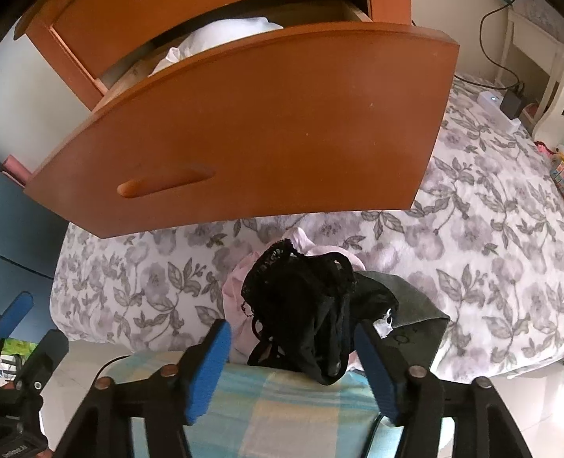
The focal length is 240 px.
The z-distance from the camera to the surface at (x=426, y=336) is nineteen centimetres.
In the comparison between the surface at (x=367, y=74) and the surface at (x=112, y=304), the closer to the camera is the surface at (x=367, y=74).
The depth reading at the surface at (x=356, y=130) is twelve centimetres.
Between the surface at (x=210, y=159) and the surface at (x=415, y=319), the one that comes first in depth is the surface at (x=210, y=159).
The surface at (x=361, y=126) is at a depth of twelve centimetres.
